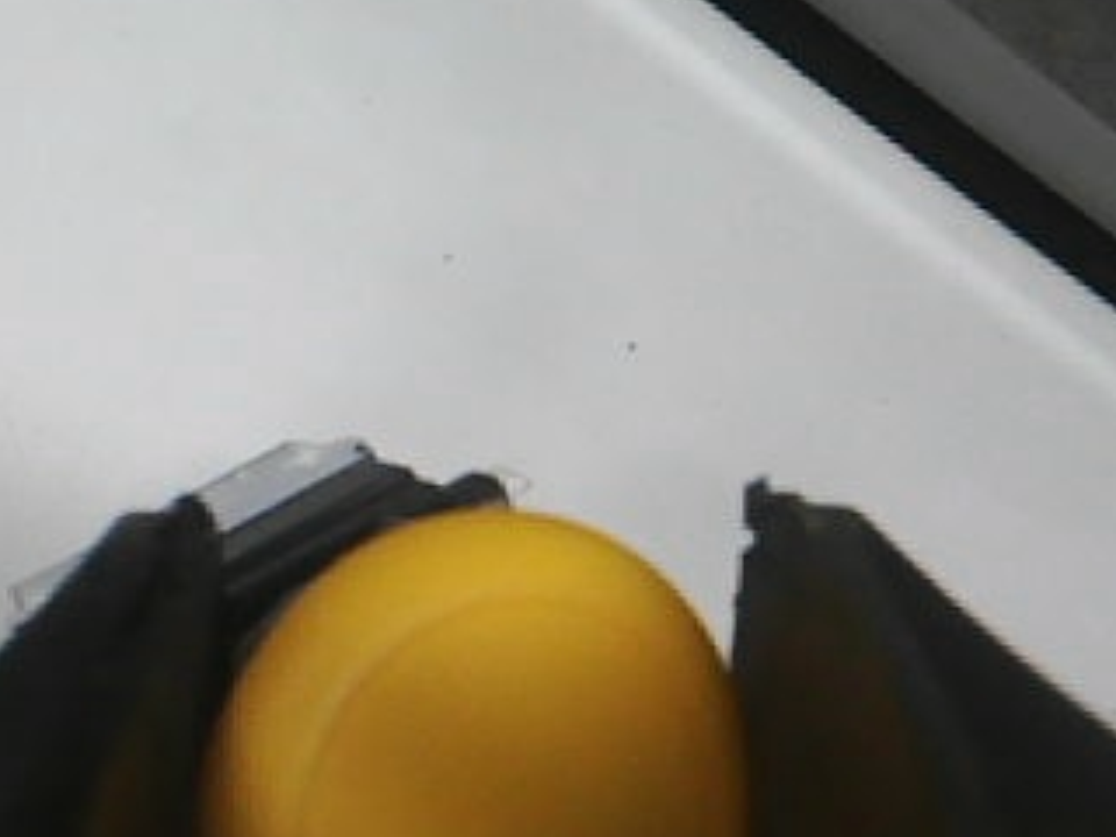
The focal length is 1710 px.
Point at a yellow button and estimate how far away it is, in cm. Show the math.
Position in the image: (476, 814)
Edges: (204, 823), (744, 823)
Span in the image = 744 - 204 = 540 px
Actual span ≈ 3.5 cm
Distance from the camera = focal length * actual span / span in the image = 1710 * 3.5 / 540 = 11.1 cm
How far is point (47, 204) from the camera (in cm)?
31.5
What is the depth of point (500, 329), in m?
0.343
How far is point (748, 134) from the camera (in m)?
0.374
